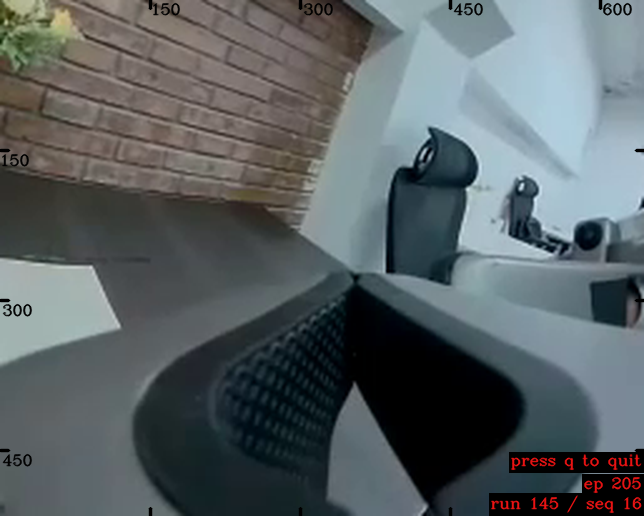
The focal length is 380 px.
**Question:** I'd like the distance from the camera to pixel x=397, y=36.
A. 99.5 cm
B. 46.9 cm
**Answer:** A

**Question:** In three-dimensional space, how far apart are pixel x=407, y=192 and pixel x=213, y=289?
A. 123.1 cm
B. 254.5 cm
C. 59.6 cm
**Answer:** C

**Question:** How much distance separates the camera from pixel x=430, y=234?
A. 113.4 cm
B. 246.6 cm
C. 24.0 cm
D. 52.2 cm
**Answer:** A

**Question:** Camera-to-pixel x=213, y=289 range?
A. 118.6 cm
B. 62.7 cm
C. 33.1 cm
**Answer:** B

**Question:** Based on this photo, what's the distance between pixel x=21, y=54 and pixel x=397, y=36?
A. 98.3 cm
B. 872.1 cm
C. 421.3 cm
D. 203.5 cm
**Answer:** A

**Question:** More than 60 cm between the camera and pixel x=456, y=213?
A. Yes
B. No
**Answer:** A

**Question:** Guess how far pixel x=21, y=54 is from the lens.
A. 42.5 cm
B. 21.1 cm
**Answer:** A

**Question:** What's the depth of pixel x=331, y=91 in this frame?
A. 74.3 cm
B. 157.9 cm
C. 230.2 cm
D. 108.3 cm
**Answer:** D

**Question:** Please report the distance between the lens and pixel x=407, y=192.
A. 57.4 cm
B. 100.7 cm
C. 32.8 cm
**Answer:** B

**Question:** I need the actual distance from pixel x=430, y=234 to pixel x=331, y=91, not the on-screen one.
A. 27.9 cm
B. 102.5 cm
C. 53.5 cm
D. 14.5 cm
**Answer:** C

